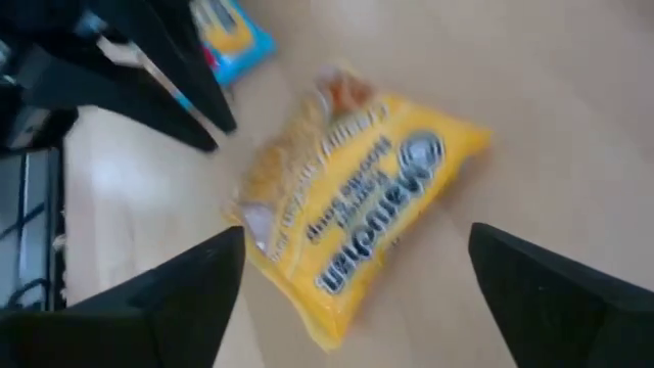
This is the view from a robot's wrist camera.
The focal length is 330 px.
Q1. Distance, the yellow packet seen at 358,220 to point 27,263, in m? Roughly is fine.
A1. Around 0.37 metres

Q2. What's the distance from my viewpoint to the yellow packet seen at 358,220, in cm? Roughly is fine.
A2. Around 18 centimetres

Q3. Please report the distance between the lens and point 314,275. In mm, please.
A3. Around 183 millimetres

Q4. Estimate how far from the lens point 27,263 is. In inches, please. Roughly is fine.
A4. Around 13 inches

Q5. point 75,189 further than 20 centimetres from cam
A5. Yes

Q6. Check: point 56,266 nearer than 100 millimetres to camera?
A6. No

